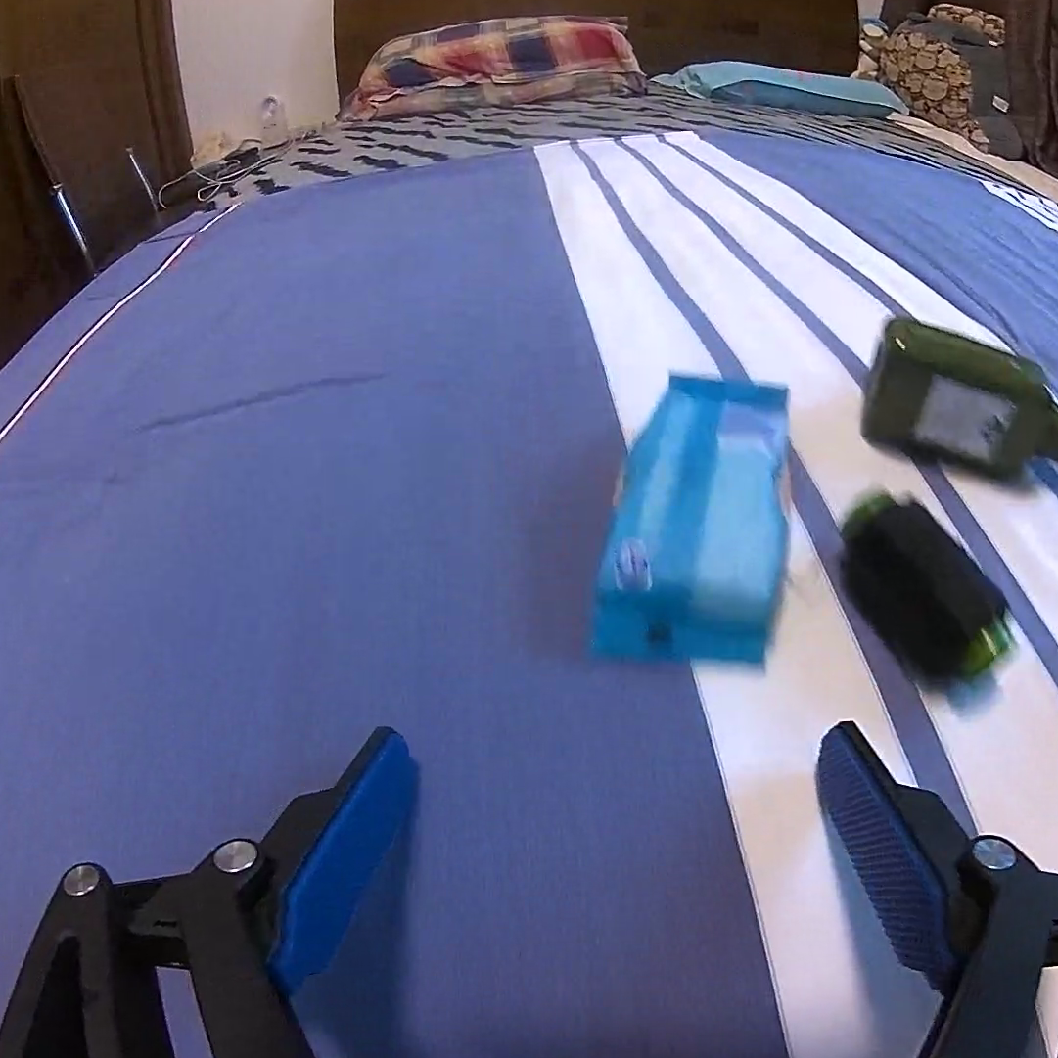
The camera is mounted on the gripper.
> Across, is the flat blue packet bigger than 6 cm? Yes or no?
no
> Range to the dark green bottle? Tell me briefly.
Close to 16.5 cm.
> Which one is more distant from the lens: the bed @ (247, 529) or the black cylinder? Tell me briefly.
the bed
